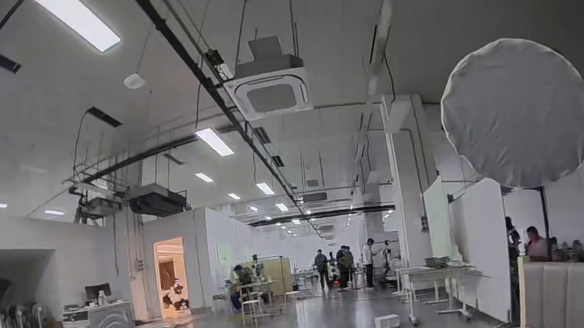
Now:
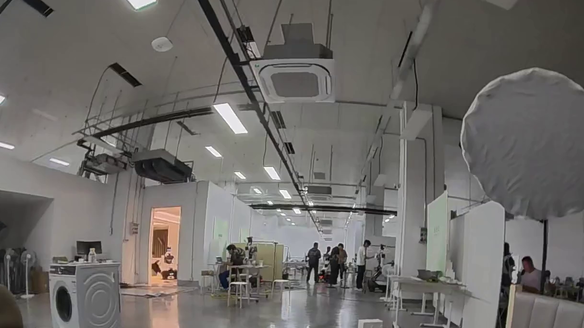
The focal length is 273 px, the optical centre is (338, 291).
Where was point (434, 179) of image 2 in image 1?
[426, 166]
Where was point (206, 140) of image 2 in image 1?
[195, 167]
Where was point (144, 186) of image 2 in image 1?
[142, 223]
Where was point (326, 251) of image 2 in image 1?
[331, 256]
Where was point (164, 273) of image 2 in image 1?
[175, 304]
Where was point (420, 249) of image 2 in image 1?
[424, 237]
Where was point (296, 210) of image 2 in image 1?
[295, 221]
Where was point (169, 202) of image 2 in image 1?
[169, 234]
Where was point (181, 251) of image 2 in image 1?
[189, 280]
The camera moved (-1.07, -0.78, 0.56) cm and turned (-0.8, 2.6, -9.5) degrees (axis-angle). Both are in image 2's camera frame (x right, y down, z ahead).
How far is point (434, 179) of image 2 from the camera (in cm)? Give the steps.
Match in image 1: (426, 166)
Lens distortion: too large to triangulate
Estimated depth: about 607.9 cm
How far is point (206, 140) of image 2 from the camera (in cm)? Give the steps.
Match in image 1: (195, 167)
Lens distortion: too large to triangulate
Estimated depth: about 676.3 cm
